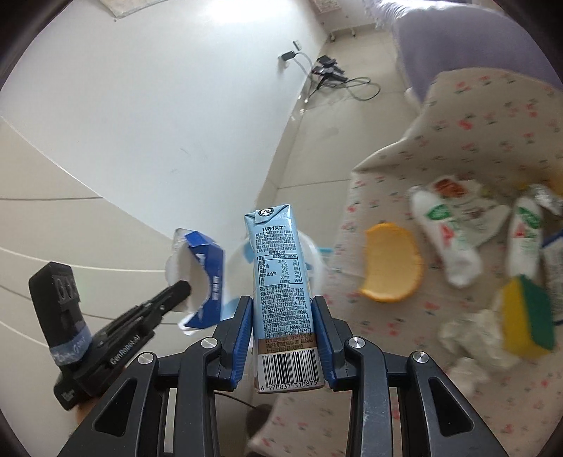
> Does a 1.2 centimetres opening suffice to grasp the light blue milk carton across its width?
no
> I'd like the distance from the camera to the floral-cloth table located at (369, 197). I need it in centimeters. Round it.
26 centimetres
> Depth reading at the bin, in centimeters? Round it.
37 centimetres
> Camera-to-orange peel range, in centimeters? Round it.
20 centimetres
> Work out how far the light blue milk carton is from the camera's viewpoint. I need it in centimeters. Round it.
11 centimetres
